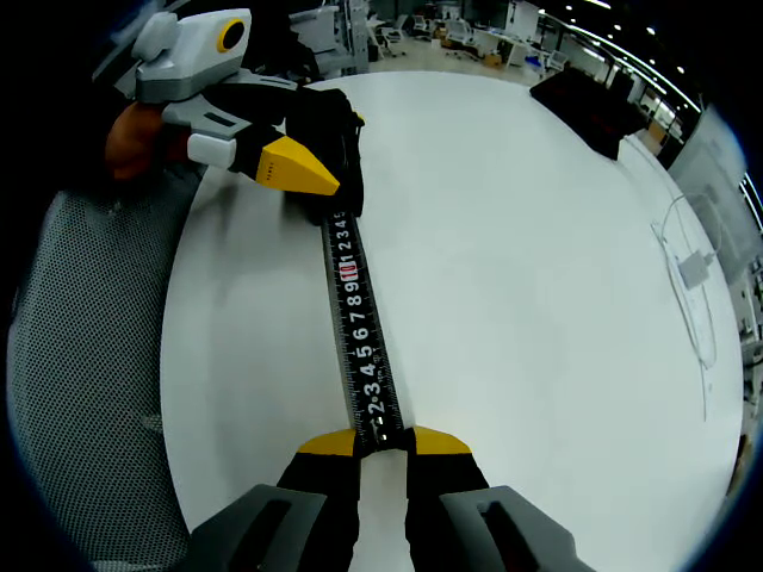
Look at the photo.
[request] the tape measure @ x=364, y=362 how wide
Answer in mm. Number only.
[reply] 23
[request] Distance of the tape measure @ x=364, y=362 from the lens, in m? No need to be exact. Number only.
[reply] 0.12
